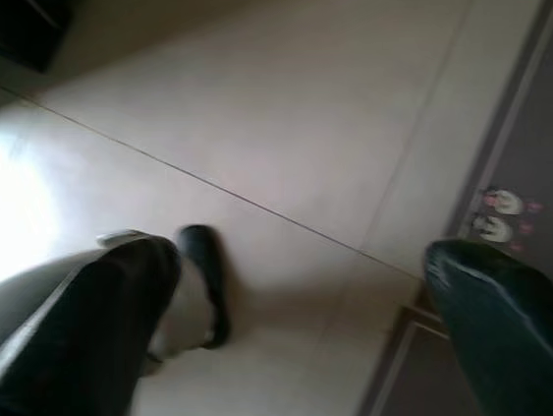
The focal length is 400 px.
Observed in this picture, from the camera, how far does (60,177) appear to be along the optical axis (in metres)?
0.63

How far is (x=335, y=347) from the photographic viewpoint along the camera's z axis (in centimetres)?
62.5

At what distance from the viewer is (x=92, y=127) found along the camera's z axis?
2.085 ft

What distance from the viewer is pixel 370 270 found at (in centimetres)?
63.3

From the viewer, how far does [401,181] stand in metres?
0.64

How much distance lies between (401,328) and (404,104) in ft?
1.19

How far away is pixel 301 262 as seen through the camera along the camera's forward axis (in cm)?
63.5

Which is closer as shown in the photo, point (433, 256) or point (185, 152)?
point (433, 256)

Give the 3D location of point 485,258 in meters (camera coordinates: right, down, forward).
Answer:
(0.041, 0.010, 0.079)

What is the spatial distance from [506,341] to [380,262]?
1.915ft

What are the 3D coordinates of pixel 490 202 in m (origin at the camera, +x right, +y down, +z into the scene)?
(0.343, -0.009, 0.643)

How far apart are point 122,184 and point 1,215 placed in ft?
0.66

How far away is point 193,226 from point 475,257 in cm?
57.0

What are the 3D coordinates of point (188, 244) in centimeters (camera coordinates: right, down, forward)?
(-13.6, 5.7, 61.0)

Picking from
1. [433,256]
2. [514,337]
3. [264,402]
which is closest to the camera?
[514,337]

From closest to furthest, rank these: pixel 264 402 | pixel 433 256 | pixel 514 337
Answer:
pixel 514 337, pixel 433 256, pixel 264 402

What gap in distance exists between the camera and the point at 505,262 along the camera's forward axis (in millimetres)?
76

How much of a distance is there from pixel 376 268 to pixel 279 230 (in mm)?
166

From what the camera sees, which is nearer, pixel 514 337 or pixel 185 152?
pixel 514 337

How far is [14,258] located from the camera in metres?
0.63

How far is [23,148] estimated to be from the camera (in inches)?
24.80

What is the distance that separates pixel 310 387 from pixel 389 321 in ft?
0.54

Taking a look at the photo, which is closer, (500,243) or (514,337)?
(514,337)
